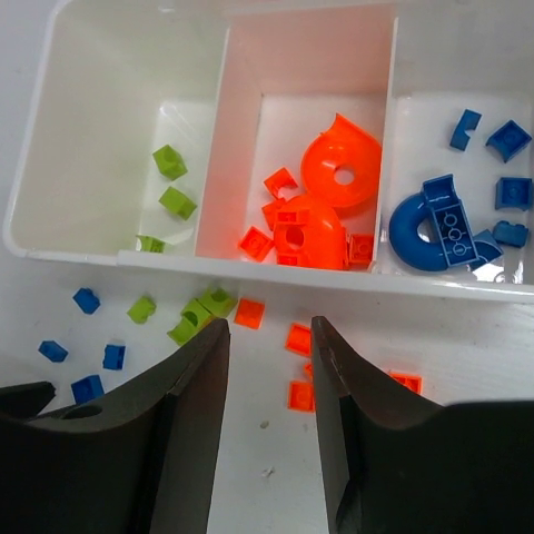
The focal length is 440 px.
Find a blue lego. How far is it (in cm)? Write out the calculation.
Location: (511, 138)
Edges: (498, 150), (521, 128)
Size in the image = sqrt((521 - 498)^2 + (150 - 128)^2) = 32 px
Physical size ≈ 1.8 cm
Distance from the camera = focal length * physical size / size in the image = 440 * 1.8 / 32 = 24.8 cm
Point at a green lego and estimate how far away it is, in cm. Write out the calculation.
Location: (169, 161)
Edges: (162, 148), (178, 177)
Size in the image = sqrt((178 - 162)^2 + (177 - 148)^2) = 33 px
Physical size ≈ 2.1 cm
Distance from the camera = focal length * physical size / size in the image = 440 * 2.1 / 33 = 28.0 cm
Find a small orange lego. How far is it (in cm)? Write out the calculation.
Location: (249, 314)
Edges: (245, 326), (253, 301)
Size in the image = sqrt((253 - 245)^2 + (326 - 301)^2) = 26 px
Physical size ≈ 1.6 cm
Distance from the camera = focal length * physical size / size in the image = 440 * 1.6 / 26 = 27.1 cm
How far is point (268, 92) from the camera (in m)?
0.284
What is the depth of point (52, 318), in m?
0.308
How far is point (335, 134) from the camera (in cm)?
25.1
